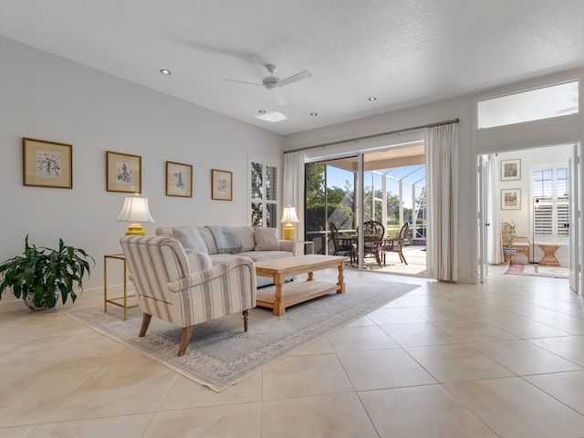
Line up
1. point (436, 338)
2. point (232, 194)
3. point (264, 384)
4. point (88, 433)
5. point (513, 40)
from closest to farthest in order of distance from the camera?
point (88, 433), point (264, 384), point (436, 338), point (513, 40), point (232, 194)

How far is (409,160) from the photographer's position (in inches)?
294

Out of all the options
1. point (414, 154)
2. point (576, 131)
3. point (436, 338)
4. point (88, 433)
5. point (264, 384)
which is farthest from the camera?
point (414, 154)

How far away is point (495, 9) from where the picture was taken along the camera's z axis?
9.49ft

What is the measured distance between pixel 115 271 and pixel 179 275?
2592 mm

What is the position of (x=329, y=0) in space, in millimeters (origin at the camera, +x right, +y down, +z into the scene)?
(330, -1907, 2791)

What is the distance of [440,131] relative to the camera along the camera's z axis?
514 centimetres

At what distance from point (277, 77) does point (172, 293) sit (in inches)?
123

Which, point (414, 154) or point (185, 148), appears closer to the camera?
point (185, 148)

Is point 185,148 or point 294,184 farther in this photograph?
point 294,184

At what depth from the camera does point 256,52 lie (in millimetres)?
3623

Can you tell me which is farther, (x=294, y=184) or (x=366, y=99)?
(x=294, y=184)

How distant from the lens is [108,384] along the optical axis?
191 centimetres

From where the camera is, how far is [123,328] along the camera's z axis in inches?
114

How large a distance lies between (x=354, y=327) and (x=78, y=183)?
367 cm

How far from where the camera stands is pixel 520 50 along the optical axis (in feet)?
11.8

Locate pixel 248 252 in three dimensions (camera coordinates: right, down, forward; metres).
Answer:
(-0.68, 0.52, 5.04)

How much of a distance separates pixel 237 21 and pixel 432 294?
12.8 ft

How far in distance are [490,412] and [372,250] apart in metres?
4.79

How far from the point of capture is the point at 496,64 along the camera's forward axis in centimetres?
392

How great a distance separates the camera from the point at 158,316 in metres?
2.55

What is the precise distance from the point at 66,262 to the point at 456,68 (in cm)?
512

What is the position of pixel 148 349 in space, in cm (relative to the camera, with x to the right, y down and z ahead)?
(-109, 99, 243)
